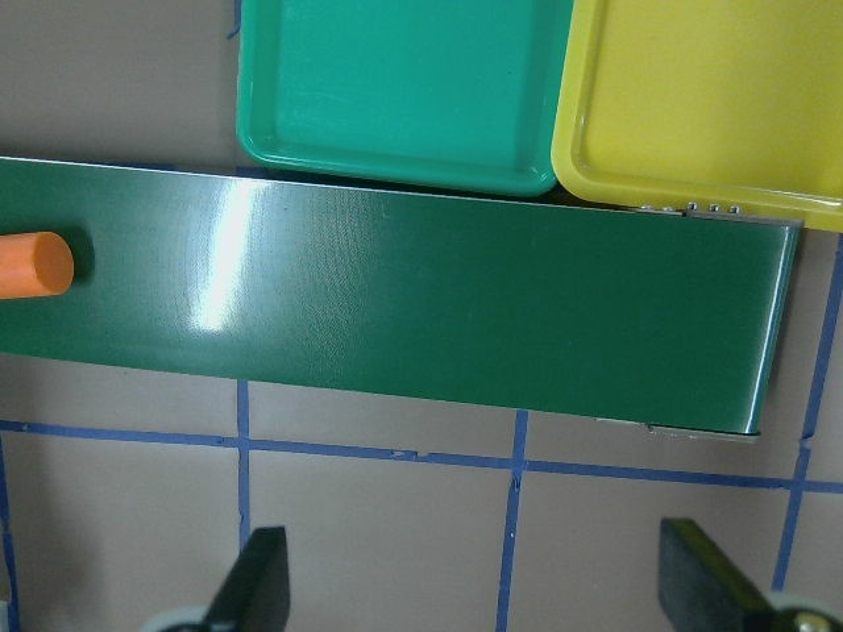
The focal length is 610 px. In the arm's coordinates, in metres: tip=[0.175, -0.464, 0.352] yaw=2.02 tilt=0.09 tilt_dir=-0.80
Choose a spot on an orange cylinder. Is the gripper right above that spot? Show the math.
Orange cylinder: pixel (36, 260)
Going straight down, the gripper lands at: (474, 341)
Gap right in the picture ~ -0.301 m
Gap up in the picture ~ 0.067 m
Picture right, in the arm's axes = (cos(yaw), sin(yaw)) = (cos(2.02), sin(2.02)) = (-0.434, 0.901)
Picture up, in the arm's axes = (-sin(yaw), cos(yaw)) = (-0.901, -0.434)
Move = gap right * picture right + gap up * picture up = -0.301 * (-0.434, 0.901) + 0.067 * (-0.901, -0.434) = (0.070, -0.300) m
Target = tip + move = (0.175, -0.464) + (0.070, -0.300) = (0.245, -0.764) m
Distance to move = sqrt(0.070**2 + (-0.300)**2) = 0.308 m
Lined up (within 0.02 m)? 0.308 >= 0.02, so no
